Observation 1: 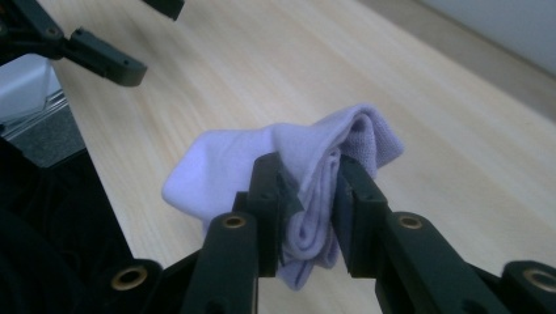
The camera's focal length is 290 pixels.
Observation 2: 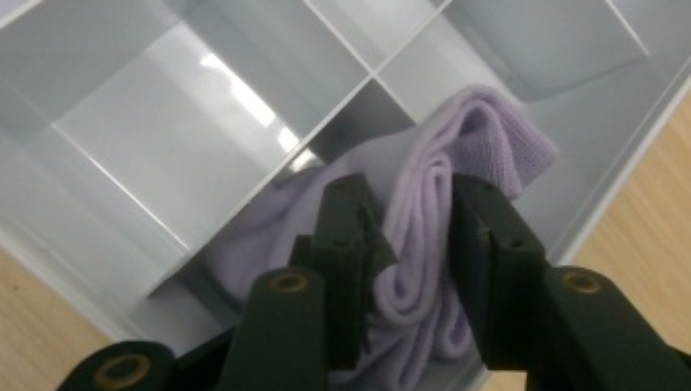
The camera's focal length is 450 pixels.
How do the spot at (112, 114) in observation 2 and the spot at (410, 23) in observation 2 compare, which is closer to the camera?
the spot at (112, 114) in observation 2
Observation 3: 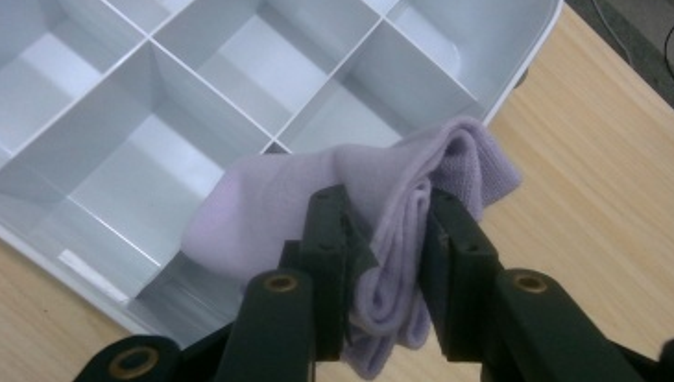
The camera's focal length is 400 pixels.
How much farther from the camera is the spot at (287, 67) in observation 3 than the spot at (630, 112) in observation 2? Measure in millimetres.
101 millimetres
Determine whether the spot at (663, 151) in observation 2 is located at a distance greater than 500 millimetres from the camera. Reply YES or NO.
NO
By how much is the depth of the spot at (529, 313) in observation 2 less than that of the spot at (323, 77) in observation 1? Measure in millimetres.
134 millimetres
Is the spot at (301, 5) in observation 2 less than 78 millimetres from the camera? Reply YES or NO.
NO
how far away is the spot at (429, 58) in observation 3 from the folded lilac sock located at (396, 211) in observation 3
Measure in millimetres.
125 millimetres
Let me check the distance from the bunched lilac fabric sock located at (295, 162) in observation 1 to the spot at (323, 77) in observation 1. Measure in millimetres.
133 millimetres
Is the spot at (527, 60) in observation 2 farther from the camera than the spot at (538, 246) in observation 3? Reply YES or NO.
NO
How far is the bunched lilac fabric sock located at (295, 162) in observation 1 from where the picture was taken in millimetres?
90 millimetres
